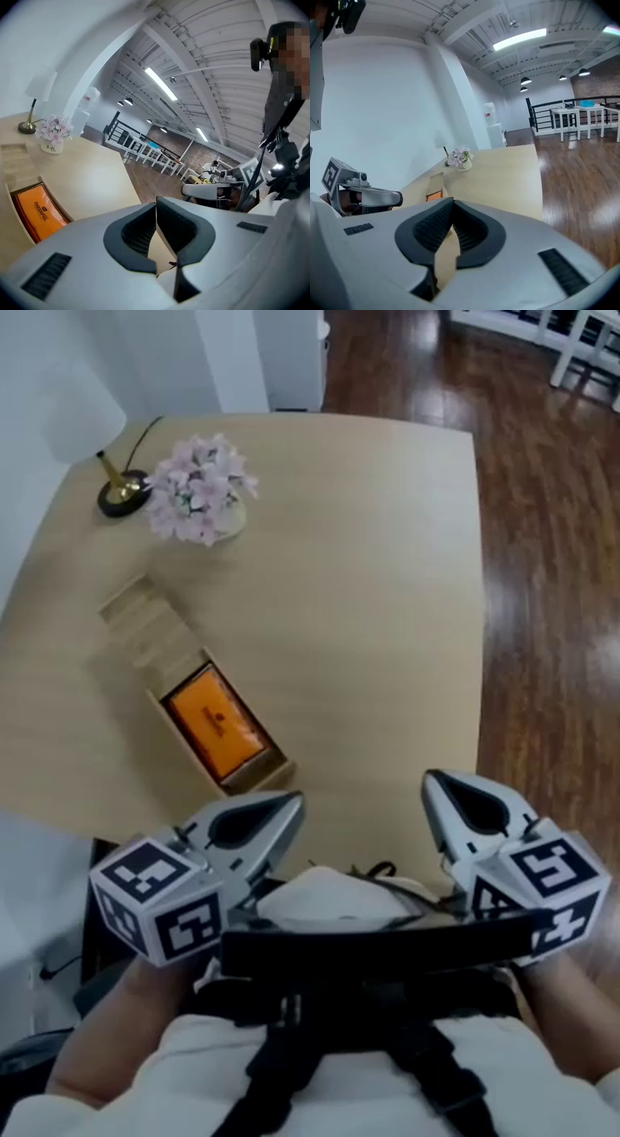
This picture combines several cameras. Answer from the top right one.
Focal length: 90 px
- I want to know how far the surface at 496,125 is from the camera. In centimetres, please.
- 172.9 centimetres.
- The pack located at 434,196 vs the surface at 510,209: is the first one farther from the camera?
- Yep.
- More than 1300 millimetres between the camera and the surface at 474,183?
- Nope.
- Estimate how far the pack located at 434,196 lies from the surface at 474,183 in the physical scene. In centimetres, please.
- 24.5 centimetres.
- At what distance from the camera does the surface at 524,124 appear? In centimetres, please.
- 422.8 centimetres.
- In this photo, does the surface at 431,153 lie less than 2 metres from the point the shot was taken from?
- Yep.
